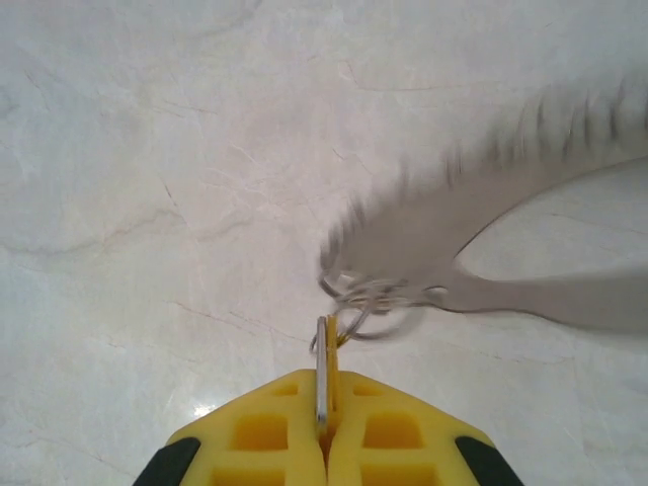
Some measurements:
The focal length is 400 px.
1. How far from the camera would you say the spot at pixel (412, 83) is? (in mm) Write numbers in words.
Two hundred ten millimetres.
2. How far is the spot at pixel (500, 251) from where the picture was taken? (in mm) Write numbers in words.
One hundred eighty-nine millimetres.
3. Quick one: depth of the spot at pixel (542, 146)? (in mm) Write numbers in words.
One hundred eighty-five millimetres.
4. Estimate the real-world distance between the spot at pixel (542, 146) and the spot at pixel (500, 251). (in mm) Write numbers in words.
Fifty-three millimetres.
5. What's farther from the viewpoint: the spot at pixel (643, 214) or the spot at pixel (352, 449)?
The spot at pixel (643, 214).
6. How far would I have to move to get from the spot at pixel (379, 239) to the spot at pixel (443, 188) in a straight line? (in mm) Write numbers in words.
Forty-two millimetres.
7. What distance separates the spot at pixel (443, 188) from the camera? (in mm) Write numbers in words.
Two hundred one millimetres.
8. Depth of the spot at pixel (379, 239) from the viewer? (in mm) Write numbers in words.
Two hundred eleven millimetres.
